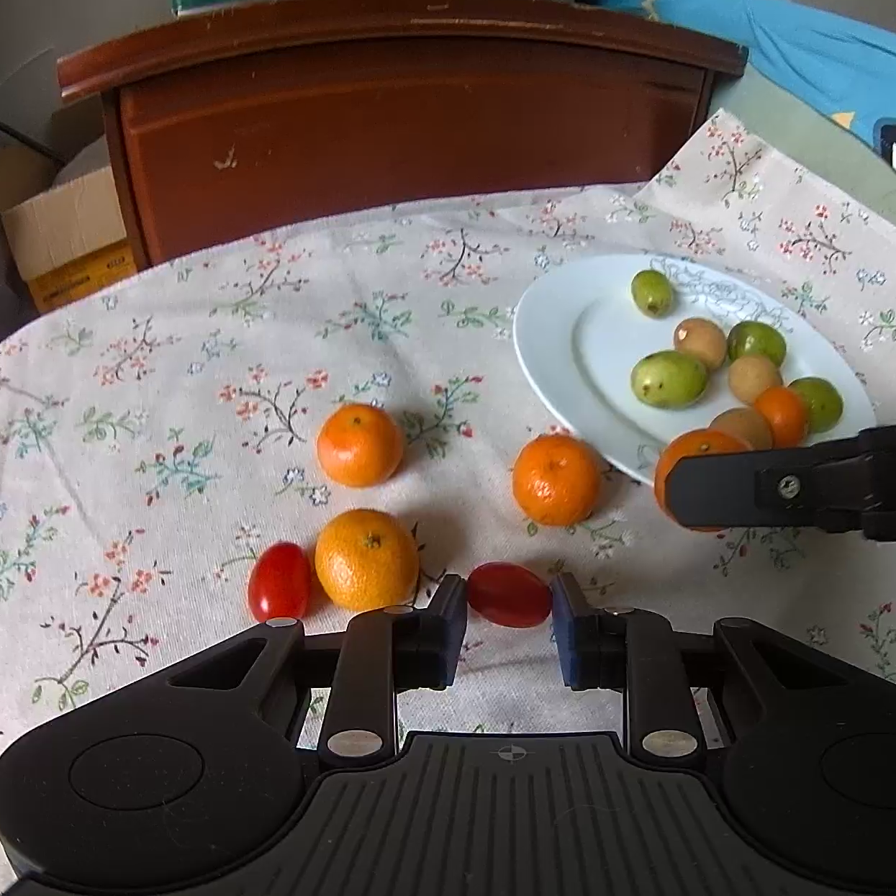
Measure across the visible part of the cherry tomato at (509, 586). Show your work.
True size ≈ 1.9 cm
Edge pixels: (509, 563), (509, 626)
Size in pixels = 626 − 563 = 63 px
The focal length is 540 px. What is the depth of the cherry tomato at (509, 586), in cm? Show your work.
Depth = focal length × true size ÷ size in pixels = 540 × 1.9 ÷ 63 = 16.3 cm
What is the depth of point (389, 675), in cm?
8.0
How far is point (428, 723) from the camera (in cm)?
14.6
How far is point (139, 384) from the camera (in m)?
0.225
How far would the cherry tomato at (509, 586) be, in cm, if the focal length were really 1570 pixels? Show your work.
Depth = focal length × true size ÷ size in pixels = 1570 × 1.9 ÷ 63 = 47.3 cm
